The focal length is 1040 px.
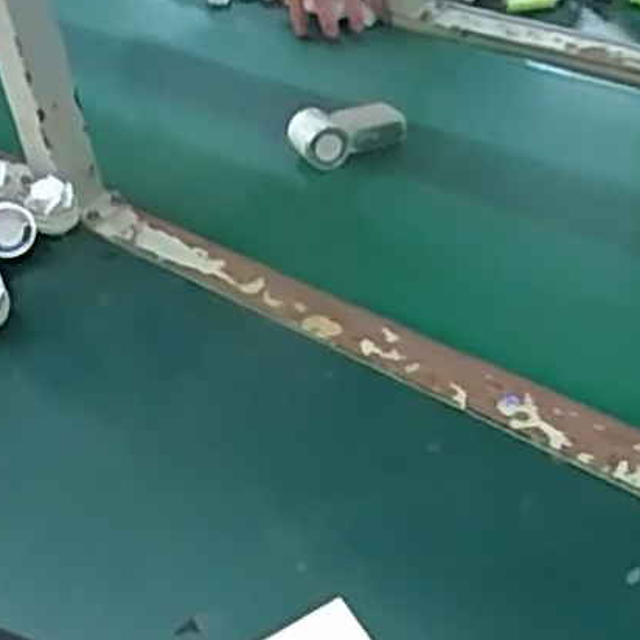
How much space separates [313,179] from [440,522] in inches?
16.89

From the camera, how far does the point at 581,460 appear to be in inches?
23.61

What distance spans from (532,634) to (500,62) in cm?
72.1

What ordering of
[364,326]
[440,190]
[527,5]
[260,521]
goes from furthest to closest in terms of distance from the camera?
[527,5] > [440,190] > [364,326] > [260,521]

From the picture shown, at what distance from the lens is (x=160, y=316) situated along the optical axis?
757 millimetres

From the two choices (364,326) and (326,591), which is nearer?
(326,591)

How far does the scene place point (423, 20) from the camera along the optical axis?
1170 millimetres

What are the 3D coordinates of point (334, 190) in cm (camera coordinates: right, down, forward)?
(1.3, -11.7, 93.1)

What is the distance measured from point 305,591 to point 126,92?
71.0 cm

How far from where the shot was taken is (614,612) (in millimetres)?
524

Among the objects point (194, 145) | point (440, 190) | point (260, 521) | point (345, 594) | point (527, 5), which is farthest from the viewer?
point (527, 5)

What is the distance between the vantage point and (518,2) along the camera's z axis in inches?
45.32

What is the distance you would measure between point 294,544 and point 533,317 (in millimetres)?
341

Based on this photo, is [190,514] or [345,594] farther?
[190,514]

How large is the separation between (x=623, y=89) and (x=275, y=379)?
0.533 m

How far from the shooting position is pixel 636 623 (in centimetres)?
51.7

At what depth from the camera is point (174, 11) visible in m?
1.352

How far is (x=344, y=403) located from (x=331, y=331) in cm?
7.0

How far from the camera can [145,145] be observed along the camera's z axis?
100.5cm

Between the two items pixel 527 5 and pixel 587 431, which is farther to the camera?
pixel 527 5

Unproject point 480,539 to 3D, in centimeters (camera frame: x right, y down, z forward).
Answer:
(8.9, 12.2, 57.6)

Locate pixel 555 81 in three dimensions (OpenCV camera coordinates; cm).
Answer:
(24.4, -24.7, 105.5)

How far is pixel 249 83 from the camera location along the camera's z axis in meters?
1.064
